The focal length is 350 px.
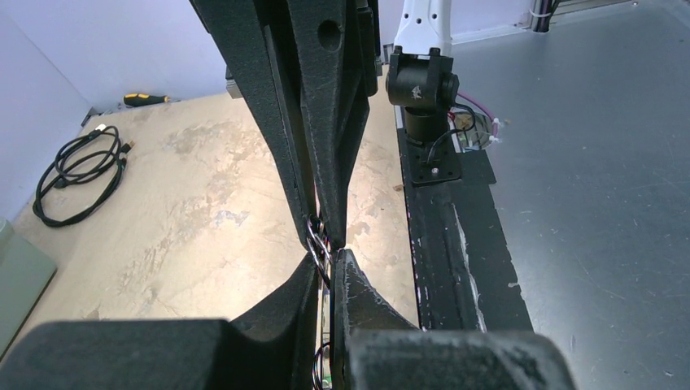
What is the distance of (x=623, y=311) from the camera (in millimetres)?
344

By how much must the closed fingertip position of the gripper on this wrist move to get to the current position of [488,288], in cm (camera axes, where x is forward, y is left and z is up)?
(23.7, -16.1, -7.5)

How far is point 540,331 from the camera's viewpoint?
34.8 centimetres

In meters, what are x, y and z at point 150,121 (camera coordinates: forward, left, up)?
(0.753, 0.435, 0.166)

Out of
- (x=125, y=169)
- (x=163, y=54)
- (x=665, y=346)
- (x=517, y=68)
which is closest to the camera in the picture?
(x=665, y=346)

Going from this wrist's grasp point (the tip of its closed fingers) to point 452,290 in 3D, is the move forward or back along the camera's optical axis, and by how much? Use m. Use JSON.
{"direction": "forward", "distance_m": 0.246}

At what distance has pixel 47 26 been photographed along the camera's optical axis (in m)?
0.710

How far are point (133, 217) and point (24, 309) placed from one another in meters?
0.181

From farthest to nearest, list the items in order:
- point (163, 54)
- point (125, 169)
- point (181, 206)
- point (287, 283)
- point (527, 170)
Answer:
1. point (163, 54)
2. point (125, 169)
3. point (181, 206)
4. point (527, 170)
5. point (287, 283)

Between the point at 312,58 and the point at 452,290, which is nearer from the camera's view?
the point at 312,58

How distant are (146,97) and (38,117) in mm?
209

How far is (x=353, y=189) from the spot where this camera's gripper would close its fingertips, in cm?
37.5

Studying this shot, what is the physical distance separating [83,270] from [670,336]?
733 mm

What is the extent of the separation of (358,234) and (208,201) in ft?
0.853

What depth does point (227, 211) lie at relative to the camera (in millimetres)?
543

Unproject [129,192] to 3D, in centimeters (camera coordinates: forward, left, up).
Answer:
(61.8, 39.3, 1.0)

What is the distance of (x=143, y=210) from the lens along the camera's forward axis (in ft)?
1.902

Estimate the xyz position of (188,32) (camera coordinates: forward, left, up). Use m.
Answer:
(0.716, 0.335, 0.341)

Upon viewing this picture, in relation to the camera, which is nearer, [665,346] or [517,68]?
[665,346]

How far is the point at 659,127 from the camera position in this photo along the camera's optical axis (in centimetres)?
47.4

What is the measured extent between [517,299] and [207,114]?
2.157 ft

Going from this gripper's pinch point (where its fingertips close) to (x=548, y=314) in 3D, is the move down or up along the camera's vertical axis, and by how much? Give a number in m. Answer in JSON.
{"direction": "down", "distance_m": 0.096}

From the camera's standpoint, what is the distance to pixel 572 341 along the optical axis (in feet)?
1.106

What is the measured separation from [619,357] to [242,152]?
23.02 inches

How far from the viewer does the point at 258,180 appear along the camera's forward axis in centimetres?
57.1

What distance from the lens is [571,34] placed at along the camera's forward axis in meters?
0.643
